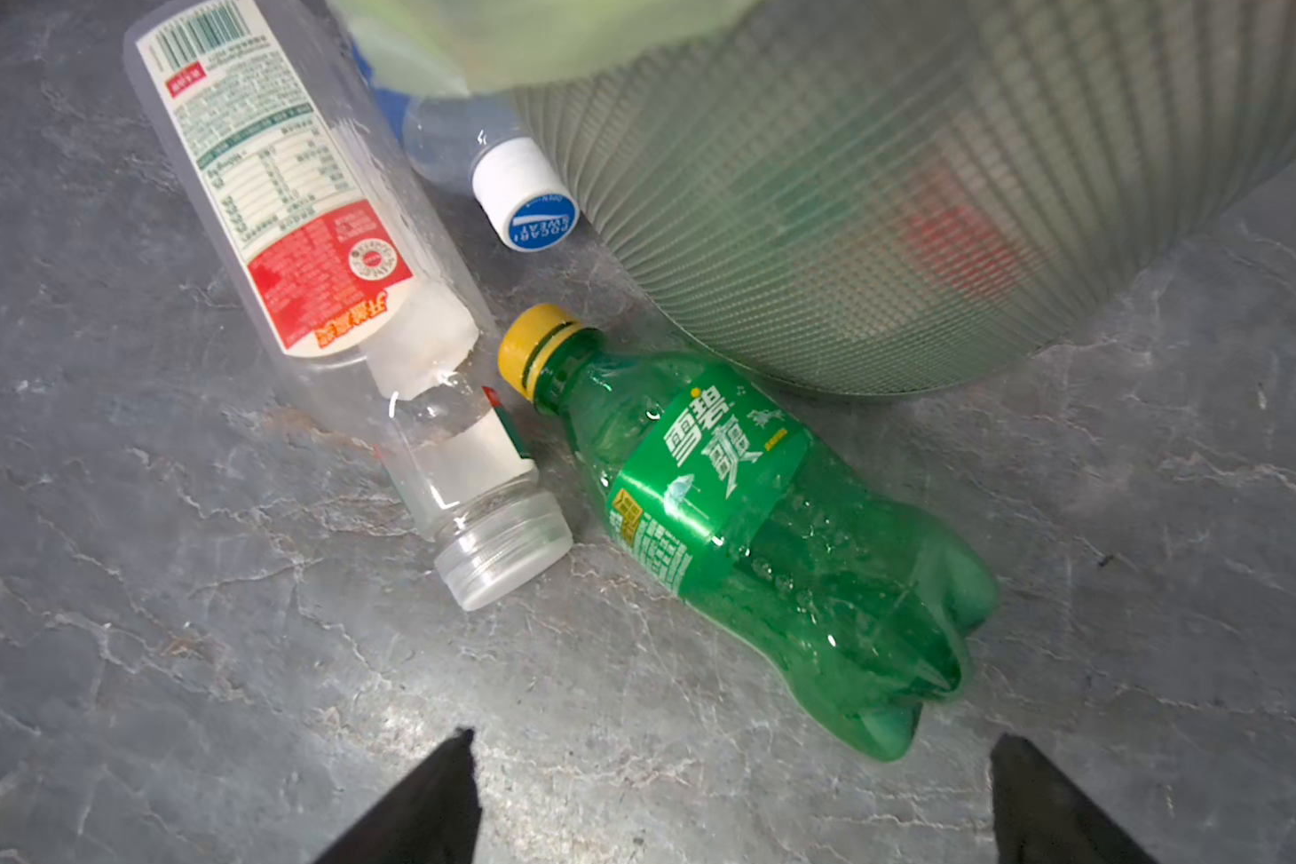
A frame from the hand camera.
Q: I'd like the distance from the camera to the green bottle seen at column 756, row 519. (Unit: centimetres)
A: 15.5
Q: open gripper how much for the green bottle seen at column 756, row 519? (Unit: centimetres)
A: 5.6
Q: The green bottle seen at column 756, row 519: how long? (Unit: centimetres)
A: 15.9
